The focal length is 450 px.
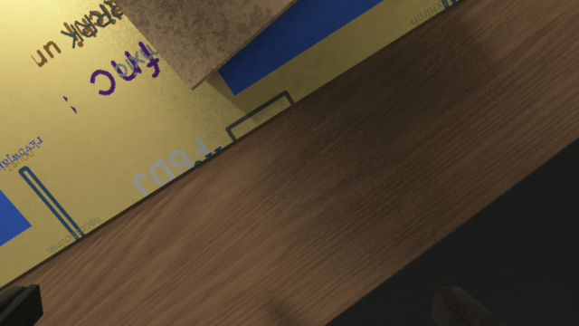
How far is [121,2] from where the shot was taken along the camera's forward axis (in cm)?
13.6

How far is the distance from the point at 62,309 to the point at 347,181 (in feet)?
0.457

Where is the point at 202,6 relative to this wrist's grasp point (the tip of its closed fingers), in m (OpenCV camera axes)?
(-0.015, -0.079, 0.032)

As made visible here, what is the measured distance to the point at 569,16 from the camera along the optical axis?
0.174 metres

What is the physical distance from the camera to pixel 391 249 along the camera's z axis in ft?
0.656

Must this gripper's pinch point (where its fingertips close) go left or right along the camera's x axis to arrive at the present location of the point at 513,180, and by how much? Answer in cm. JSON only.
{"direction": "right", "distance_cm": 10.7}

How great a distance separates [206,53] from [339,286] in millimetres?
120

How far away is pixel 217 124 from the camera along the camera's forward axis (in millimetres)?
179

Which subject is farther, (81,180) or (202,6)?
(81,180)

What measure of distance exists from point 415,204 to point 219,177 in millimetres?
84

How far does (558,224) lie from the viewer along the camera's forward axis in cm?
96.6

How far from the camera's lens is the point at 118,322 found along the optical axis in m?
0.206

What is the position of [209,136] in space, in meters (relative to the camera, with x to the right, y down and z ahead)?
(-0.032, -0.011, 0.180)

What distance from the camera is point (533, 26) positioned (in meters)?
0.175

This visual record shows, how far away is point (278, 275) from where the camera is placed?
202 millimetres

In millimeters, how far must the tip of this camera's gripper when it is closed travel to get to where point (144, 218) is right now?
100

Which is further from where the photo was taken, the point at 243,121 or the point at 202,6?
the point at 243,121

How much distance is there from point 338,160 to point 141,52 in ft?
0.288

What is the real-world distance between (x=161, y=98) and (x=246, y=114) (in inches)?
1.31

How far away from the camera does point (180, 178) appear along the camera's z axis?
0.613ft

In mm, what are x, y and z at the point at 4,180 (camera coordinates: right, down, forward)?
(-115, 7, 182)

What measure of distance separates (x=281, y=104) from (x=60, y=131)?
8.7cm

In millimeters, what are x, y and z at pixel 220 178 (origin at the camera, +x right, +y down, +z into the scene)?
(-29, 7, 188)
